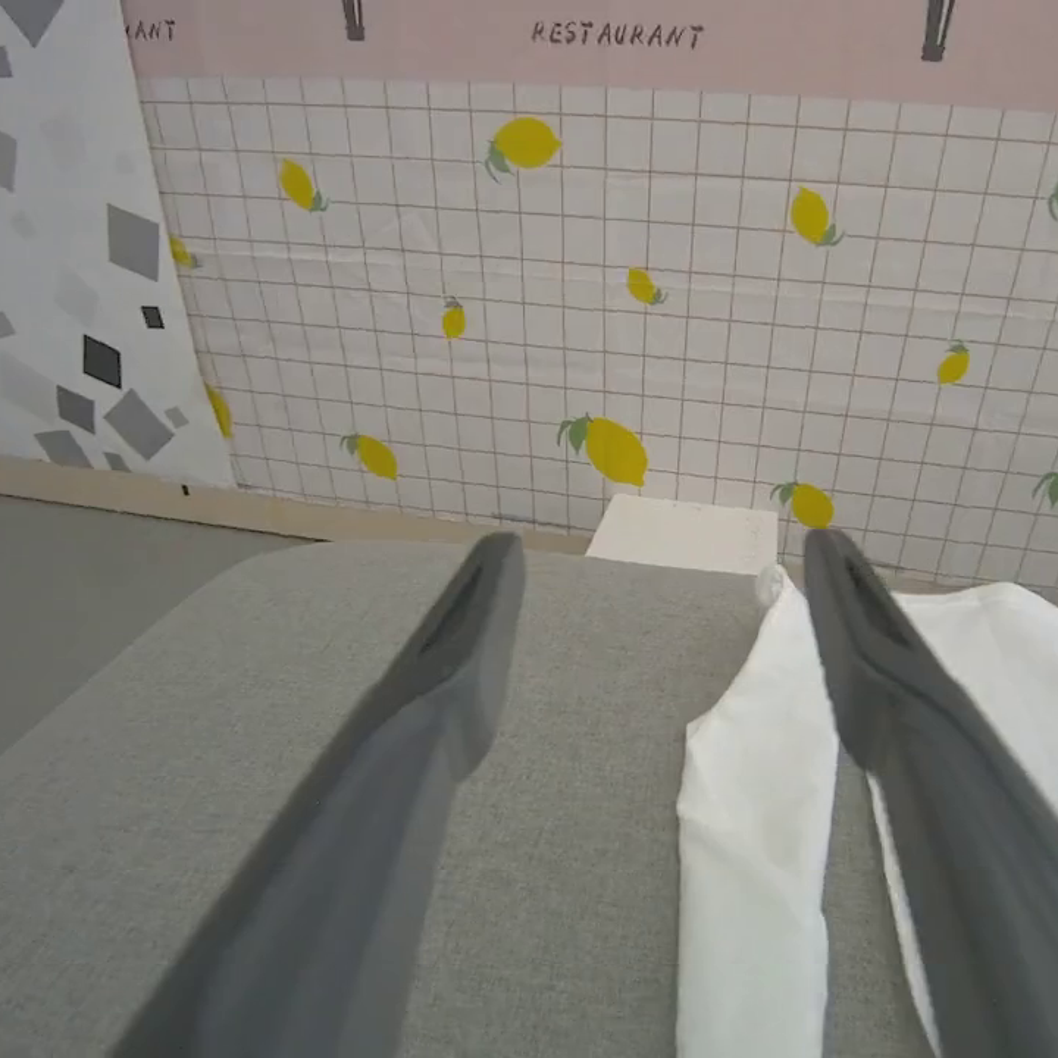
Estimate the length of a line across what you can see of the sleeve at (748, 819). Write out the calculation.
Physical span: about 5.6 cm
Edges: (677, 817), (831, 823)
Span in the image = sqrt((831 - 677)^2 + (823 - 817)^2) = 154 px
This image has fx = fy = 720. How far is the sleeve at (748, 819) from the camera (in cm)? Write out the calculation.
Depth = focal length * physical span / span in the image = 720 * 5.6 / 154 = 26.2 cm
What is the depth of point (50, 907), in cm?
23.5
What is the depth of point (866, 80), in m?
0.706
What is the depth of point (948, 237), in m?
0.759
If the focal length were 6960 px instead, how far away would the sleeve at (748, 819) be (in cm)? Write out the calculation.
Depth = focal length * physical span / span in the image = 6960 * 5.6 / 154 = 253.1 cm
